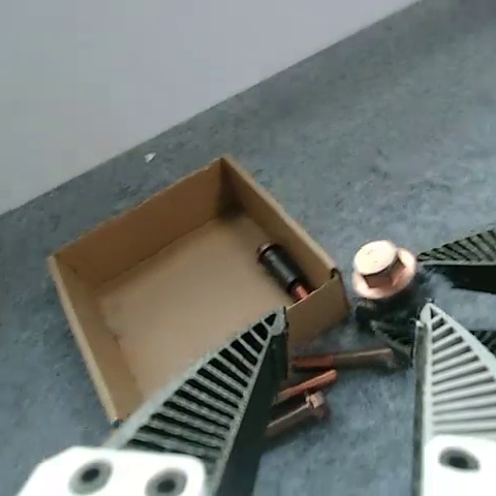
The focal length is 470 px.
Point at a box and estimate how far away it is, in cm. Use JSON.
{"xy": [165, 281], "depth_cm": 36.6}
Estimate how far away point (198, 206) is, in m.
0.38
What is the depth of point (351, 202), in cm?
38.0
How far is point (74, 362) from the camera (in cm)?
34.0
